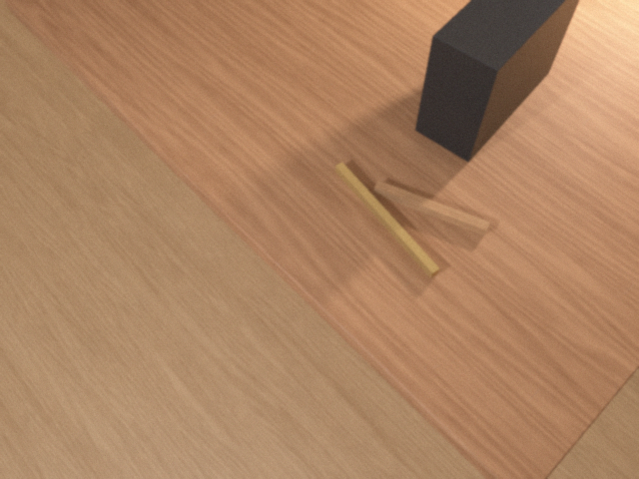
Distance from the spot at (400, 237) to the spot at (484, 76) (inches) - 8.0 inches
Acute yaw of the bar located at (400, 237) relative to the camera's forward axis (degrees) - 34 deg
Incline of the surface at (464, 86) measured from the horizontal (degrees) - 90 deg
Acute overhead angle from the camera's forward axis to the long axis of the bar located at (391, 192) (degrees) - 63 deg
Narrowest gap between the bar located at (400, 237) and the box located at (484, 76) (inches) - 4.6 inches
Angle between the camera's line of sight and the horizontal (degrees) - 60 deg
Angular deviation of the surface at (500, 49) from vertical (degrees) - 90 deg
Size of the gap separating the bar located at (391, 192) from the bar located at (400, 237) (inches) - 0.4 inches
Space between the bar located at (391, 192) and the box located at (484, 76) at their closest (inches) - 3.3 inches
